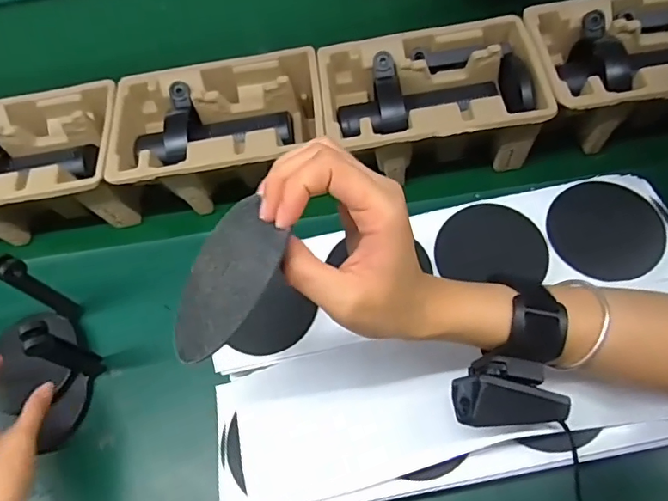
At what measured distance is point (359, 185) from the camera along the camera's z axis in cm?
24.1

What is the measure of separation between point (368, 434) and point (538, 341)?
158 millimetres

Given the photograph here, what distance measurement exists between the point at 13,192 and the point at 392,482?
0.46 meters

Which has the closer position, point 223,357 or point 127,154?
point 223,357

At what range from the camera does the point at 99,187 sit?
525mm

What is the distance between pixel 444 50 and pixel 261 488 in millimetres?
468

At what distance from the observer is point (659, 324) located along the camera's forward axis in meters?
0.34

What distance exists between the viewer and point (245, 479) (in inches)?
15.45

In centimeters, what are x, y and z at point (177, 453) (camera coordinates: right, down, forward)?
(-14.5, 18.8, 48.5)

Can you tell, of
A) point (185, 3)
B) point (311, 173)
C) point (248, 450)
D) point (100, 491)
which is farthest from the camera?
point (185, 3)

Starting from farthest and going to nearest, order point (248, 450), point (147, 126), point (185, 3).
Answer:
point (185, 3) → point (147, 126) → point (248, 450)

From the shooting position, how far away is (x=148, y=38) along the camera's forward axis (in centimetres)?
106.1

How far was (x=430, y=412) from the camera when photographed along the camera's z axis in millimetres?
378

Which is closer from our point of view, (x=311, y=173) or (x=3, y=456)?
(x=311, y=173)

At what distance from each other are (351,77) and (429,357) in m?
0.33

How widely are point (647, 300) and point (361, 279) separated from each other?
223mm

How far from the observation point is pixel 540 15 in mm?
517

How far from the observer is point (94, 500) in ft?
1.59

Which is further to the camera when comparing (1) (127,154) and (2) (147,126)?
(2) (147,126)

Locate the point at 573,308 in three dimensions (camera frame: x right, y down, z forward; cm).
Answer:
(15.4, 3.7, 32.0)

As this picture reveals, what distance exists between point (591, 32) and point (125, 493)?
65.0cm

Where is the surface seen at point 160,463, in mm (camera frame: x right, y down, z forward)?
(-161, 198, 487)

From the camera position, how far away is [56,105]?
58.4 cm
